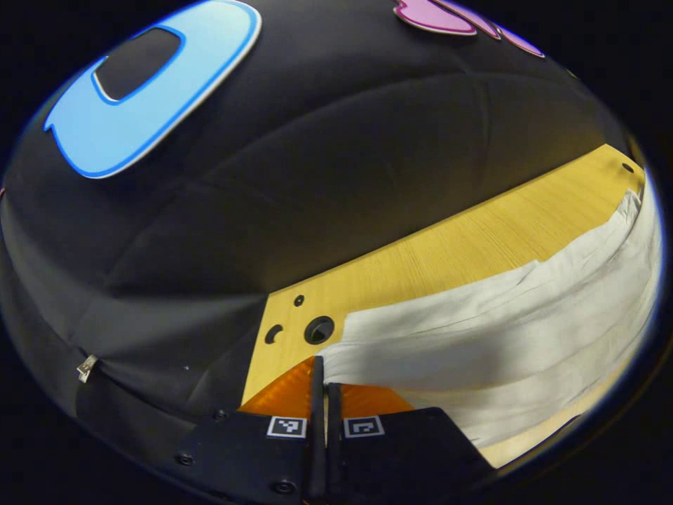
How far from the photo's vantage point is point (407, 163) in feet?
0.717

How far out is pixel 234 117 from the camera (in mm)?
149

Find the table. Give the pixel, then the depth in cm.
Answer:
[439, 260], 29.3 cm

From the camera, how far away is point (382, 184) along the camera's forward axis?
241 millimetres

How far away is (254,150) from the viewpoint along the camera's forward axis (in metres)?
0.182

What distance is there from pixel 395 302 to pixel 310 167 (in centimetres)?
21.3

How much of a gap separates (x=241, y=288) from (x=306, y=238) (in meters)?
0.187

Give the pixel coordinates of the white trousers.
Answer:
(508, 330)

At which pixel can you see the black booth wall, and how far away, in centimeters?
[298, 175], 21.6 centimeters

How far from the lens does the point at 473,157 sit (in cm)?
21.6

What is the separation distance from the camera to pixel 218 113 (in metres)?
0.142

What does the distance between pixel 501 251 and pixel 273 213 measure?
0.299 metres

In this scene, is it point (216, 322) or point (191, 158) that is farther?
point (216, 322)

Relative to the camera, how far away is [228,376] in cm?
43.5

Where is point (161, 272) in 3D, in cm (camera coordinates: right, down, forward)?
(-29.3, 3.7, 29.2)

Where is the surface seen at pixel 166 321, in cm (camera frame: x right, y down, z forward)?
(-35.0, 16.1, 34.6)

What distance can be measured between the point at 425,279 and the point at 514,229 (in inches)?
6.48

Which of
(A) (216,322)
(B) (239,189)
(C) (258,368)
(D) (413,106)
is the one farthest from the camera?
(A) (216,322)

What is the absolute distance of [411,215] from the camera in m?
0.297
